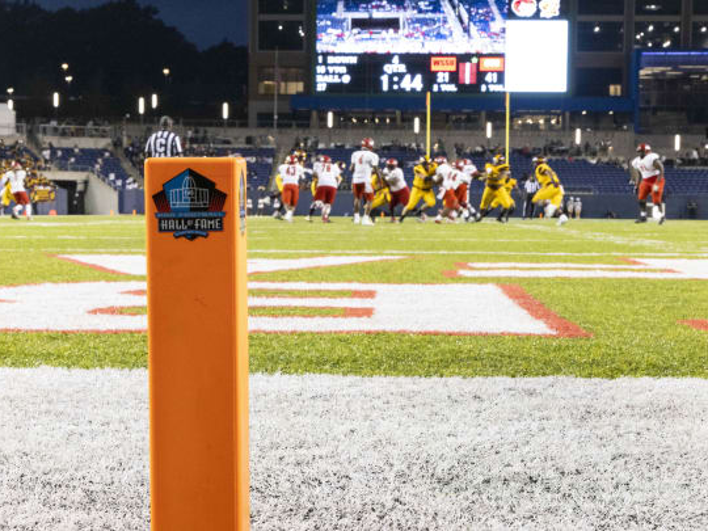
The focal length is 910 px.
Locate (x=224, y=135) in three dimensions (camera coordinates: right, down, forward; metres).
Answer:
(-7.23, -7.27, 50.52)

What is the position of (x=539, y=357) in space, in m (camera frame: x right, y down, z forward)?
(0.82, 0.41, 4.03)

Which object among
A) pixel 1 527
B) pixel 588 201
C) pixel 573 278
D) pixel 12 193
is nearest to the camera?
pixel 1 527

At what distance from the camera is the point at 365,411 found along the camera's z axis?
9.69 feet

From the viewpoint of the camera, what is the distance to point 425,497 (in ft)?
7.01

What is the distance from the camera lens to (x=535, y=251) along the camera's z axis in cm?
1187

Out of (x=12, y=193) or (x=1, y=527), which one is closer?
(x=1, y=527)

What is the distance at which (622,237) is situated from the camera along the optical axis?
1576 cm

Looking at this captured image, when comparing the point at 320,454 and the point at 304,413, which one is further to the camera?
the point at 304,413

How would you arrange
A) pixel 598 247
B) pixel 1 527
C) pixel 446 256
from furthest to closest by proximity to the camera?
pixel 598 247, pixel 446 256, pixel 1 527

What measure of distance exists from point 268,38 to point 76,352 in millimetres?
54945

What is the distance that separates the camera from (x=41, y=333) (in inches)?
181

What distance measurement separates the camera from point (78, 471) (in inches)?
90.4

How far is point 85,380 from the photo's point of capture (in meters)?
3.37

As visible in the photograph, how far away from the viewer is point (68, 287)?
682 centimetres

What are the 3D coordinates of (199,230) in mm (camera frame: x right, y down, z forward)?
(-246, -57, 1438)

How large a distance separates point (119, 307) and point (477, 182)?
3463 centimetres

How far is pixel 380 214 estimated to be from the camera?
32130 mm

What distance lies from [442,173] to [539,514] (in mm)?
20733

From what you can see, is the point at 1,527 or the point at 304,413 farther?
the point at 304,413

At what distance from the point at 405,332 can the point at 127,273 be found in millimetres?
4133

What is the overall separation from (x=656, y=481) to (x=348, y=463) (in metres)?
0.77

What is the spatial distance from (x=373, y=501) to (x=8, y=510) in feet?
2.71
